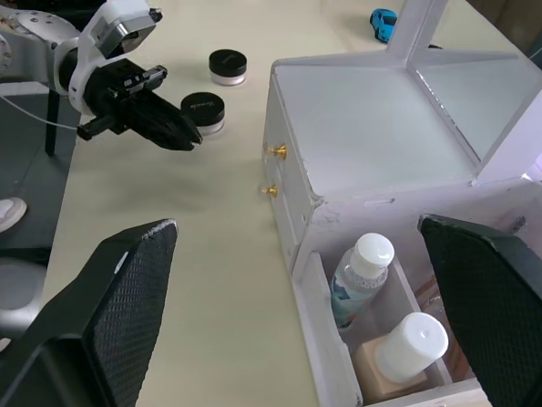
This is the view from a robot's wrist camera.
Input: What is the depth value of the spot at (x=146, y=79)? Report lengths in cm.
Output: 32.3 centimeters
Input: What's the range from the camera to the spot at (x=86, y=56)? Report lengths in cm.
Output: 29.4 centimeters
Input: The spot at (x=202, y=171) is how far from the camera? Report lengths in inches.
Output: 15.5 inches
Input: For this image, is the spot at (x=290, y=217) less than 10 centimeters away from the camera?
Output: no
